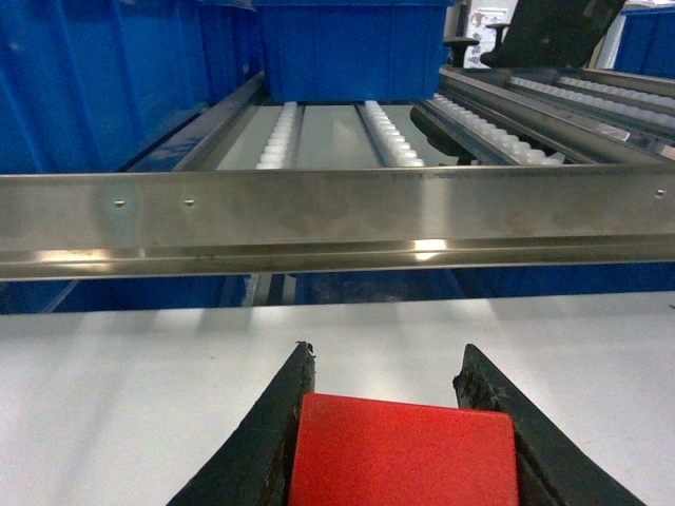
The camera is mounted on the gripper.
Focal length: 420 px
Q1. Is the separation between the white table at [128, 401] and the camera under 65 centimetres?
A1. Yes

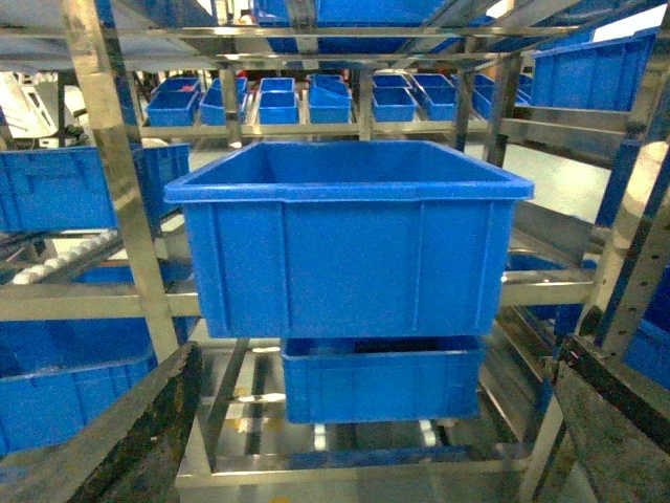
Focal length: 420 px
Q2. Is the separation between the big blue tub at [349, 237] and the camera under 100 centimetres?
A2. Yes

